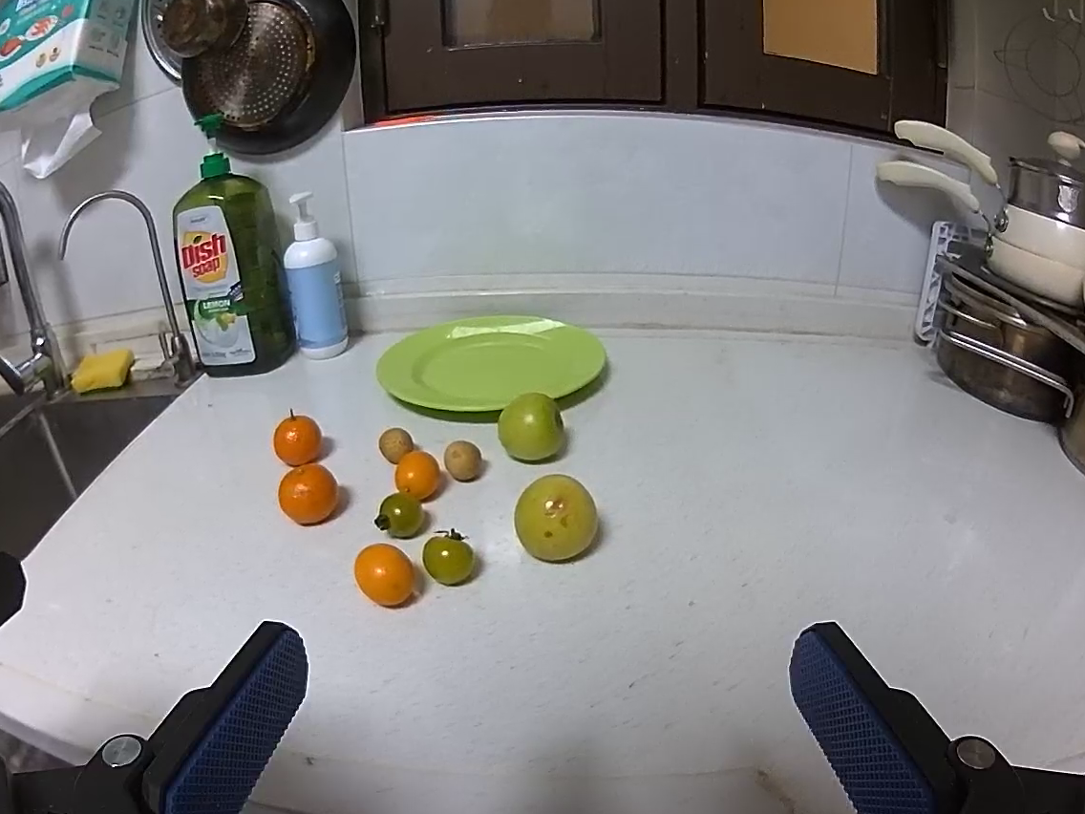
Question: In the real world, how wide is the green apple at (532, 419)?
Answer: 4.7 centimeters

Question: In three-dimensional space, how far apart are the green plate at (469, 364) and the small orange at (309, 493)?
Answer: 26.2 centimeters

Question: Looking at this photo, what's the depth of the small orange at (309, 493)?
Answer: 36.5 centimeters

